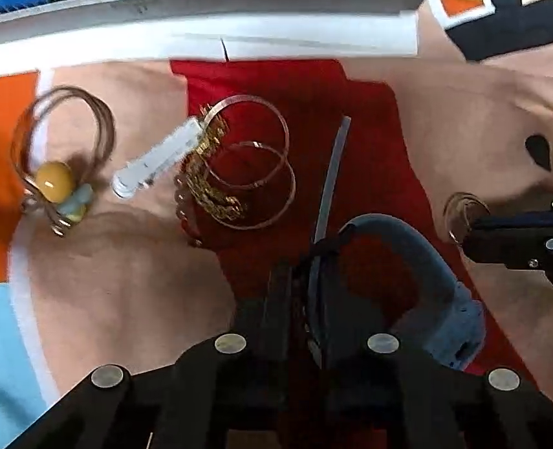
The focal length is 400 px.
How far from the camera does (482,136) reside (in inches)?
7.86

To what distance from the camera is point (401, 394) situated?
66 mm

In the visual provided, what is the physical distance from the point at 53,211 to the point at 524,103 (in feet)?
0.91

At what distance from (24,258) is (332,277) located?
112 mm

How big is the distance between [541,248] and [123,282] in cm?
16.8

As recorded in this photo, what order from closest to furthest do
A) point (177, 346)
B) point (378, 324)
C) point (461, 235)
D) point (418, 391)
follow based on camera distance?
1. point (418, 391)
2. point (378, 324)
3. point (177, 346)
4. point (461, 235)

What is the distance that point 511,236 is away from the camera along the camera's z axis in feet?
0.52

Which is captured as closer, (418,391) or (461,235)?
(418,391)

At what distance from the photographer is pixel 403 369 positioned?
73mm

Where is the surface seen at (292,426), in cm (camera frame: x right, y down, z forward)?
(0.4, 7.0, 12.4)

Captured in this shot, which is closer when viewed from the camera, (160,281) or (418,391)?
(418,391)

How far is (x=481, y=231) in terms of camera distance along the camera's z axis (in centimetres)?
17.4

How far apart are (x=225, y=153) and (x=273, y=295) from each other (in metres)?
0.11

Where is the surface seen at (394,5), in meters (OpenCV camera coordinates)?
(0.067, -0.124, 0.196)

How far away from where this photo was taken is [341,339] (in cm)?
8.2

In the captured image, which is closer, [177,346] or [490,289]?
[177,346]

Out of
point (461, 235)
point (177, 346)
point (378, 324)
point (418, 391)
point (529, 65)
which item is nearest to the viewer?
point (418, 391)

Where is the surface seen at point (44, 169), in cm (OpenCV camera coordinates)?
(-9.9, -2.0, 14.7)

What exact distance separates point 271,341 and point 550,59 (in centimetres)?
32.0

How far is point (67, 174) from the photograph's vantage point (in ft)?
0.50

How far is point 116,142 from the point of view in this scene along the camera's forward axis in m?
0.18

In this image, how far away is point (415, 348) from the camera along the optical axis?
80 mm

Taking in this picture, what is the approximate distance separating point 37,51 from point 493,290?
259mm
